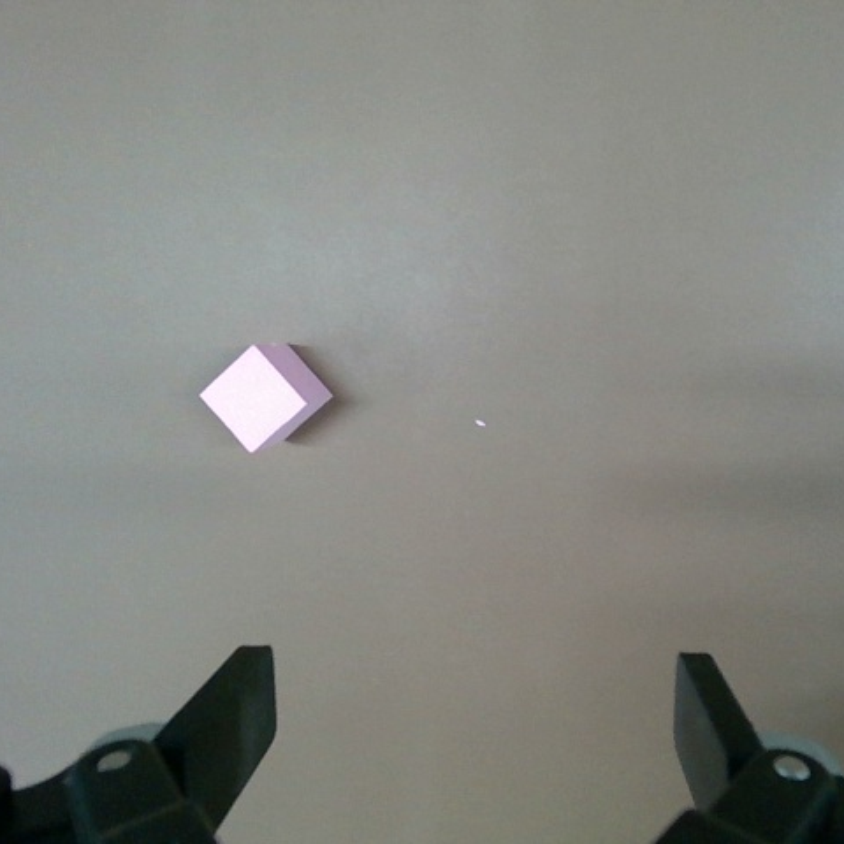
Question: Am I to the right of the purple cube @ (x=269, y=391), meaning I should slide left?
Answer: Yes

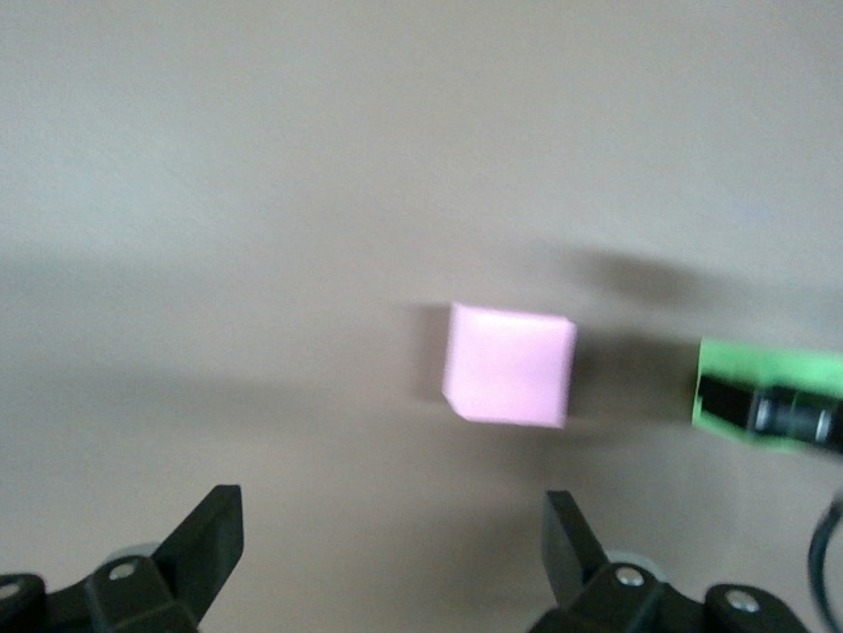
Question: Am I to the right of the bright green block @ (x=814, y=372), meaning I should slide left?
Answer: No

